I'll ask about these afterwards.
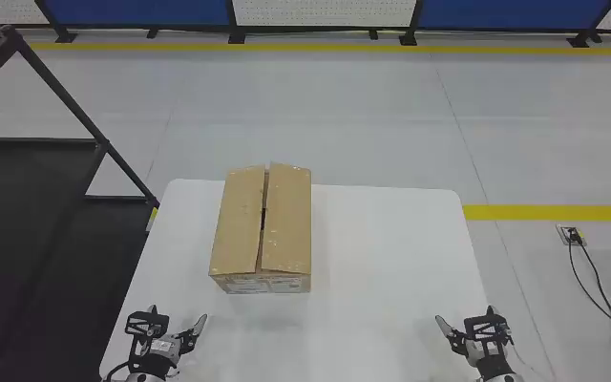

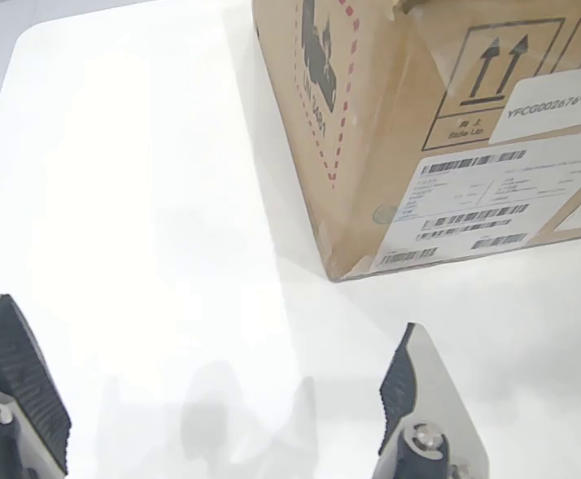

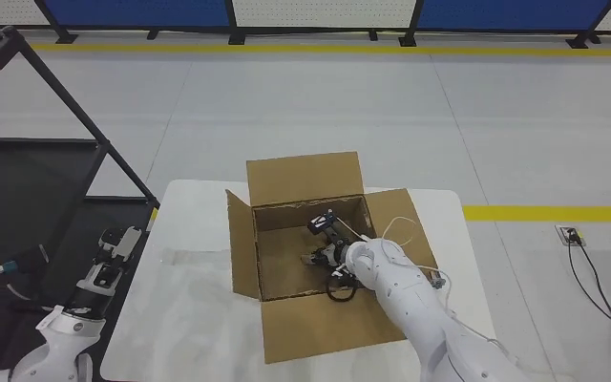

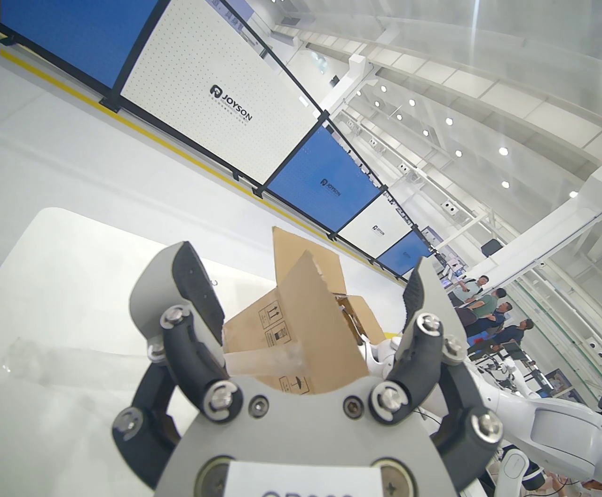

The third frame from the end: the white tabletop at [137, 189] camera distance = 0.305 m.
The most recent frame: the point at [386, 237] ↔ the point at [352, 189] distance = 1.505 m.
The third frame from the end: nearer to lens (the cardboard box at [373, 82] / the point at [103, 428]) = The cardboard box at [373, 82].
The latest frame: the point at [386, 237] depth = 4.173 m.
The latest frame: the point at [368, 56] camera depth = 8.298 m.
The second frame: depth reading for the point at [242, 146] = 0.332 m.
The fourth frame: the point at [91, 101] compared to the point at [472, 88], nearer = The point at [91, 101].
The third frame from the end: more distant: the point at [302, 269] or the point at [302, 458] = The point at [302, 269].
